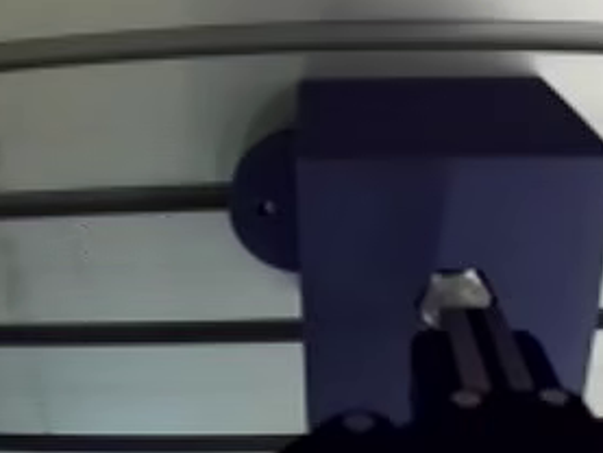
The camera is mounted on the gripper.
1. Need to know the nearer one: point (38, 140) or point (556, 147).
It's point (556, 147).
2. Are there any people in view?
No, none are visible.
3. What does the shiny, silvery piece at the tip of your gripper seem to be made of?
It looks like metal.
4. Tell me the distance between the blue block located at (421, 181) and point (331, 175).
It comes to 20 mm.
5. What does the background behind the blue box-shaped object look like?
It is a pale, whitish surface with dark bars or strips running across it.
